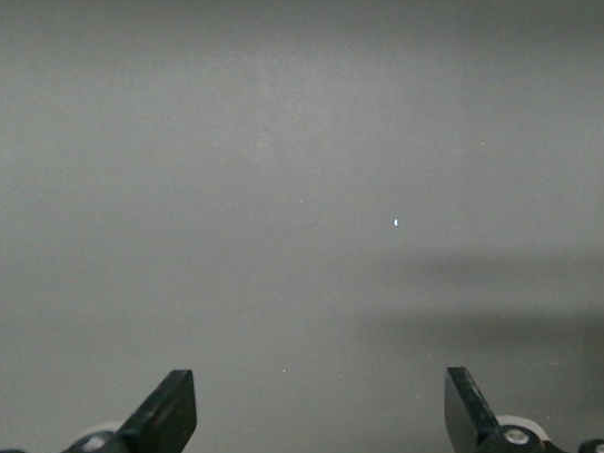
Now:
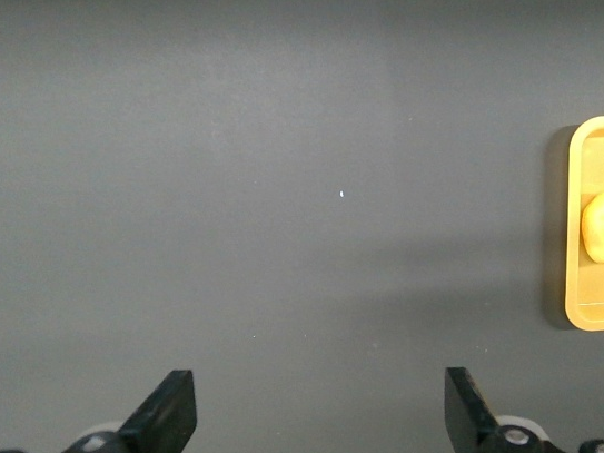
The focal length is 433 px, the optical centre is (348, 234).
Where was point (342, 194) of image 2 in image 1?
[396, 222]
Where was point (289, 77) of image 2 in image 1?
[349, 88]
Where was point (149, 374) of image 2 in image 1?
hidden
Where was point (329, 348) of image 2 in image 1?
[367, 394]
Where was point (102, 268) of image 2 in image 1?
[131, 281]
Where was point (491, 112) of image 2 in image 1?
[579, 142]
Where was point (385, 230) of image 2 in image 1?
[442, 268]
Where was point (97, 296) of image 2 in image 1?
[123, 310]
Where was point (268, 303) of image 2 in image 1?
[303, 336]
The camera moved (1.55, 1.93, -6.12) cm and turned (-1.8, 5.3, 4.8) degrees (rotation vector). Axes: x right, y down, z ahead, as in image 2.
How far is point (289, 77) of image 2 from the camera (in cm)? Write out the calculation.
Match in image 1: (349, 88)
Lens distortion: small
Corrected for the turn = (349, 88) rotated by (1.8, -5.3, -4.8) degrees = (296, 74)
Disparity in x = 296 - 289 = 7 px, too small to triangulate
Depth ≈ 51.0 cm
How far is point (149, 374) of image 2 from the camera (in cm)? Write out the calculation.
Match in image 1: hidden, so can't triangulate
Depth ≈ 57.8 cm
